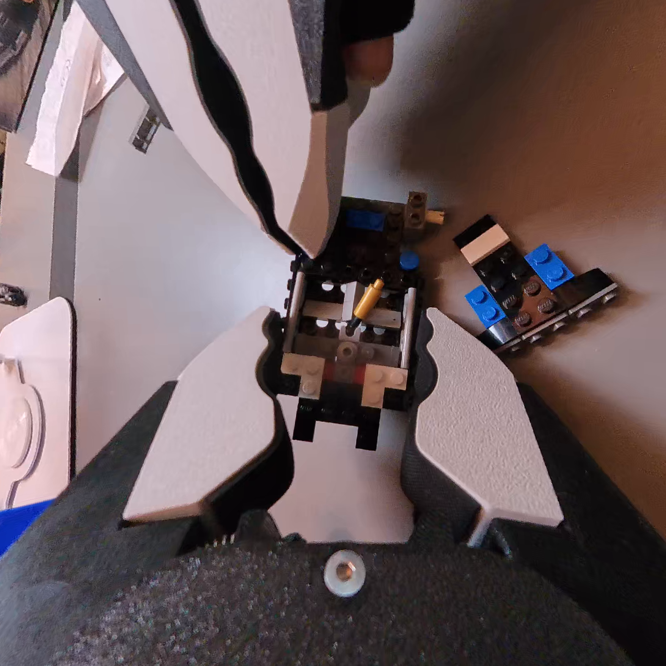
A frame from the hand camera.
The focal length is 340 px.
Estimate how far the loose flat sub-assembly at (535, 288) lies from pixel (575, 372) in the physical scene. Use inches. Reply in plain English.
approx 1.3 inches
Tell me the depth offset from the gold pin at (367, 298) to the desk at (165, 239). Use inches. Reply in plain English.
5.0 inches more distance.
Now determine: pixel (338, 507) or the loose flat sub-assembly at (535, 288), which is farther from the camera? Reply in plain English.
It's pixel (338, 507).
Please estimate how far the brick model at (343, 354) lies from the gold pin at (367, 298). Use inches. Reply in plain English.
That's roughly 0.9 inches.
